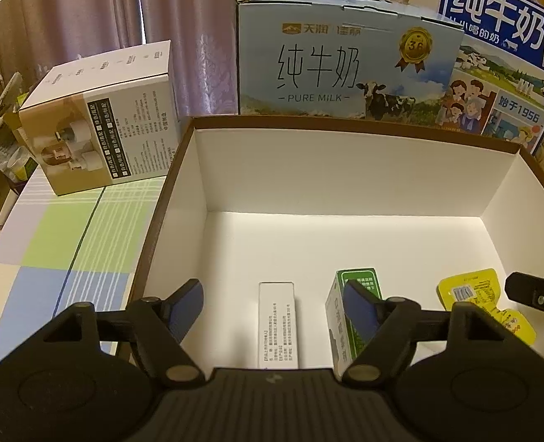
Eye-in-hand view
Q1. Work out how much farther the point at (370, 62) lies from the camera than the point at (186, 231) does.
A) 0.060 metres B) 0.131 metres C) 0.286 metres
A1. A) 0.060 metres

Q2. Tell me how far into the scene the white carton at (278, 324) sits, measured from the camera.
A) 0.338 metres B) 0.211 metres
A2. B) 0.211 metres

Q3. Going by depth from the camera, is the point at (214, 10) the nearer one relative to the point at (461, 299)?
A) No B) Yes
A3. A) No

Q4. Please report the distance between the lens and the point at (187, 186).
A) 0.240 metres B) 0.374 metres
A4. A) 0.240 metres

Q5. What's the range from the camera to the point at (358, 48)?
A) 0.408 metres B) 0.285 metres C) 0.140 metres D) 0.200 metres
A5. B) 0.285 metres

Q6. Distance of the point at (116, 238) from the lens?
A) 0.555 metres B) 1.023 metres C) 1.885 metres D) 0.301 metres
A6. D) 0.301 metres

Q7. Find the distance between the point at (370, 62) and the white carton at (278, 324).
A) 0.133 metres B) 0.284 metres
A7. B) 0.284 metres

